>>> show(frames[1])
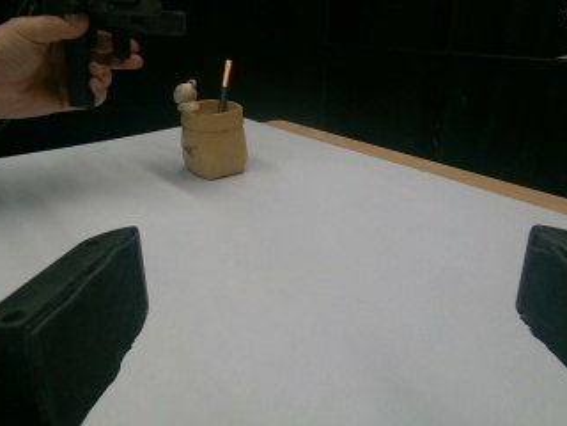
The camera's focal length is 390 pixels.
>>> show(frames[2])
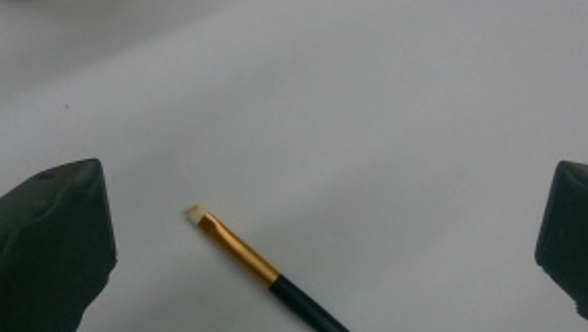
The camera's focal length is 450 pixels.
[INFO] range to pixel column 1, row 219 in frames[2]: 6 centimetres.
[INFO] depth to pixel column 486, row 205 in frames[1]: 39 centimetres.
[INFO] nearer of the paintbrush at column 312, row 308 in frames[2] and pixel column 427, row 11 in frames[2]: The paintbrush at column 312, row 308 in frames[2].
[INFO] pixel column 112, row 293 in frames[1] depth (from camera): 8 centimetres.
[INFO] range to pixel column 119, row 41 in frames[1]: 40 centimetres.
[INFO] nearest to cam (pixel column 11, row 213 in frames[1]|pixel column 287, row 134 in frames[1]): Pixel column 11, row 213 in frames[1].
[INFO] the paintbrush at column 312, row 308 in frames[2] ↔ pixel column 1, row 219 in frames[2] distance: 12 centimetres.
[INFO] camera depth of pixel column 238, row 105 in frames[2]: 19 centimetres.
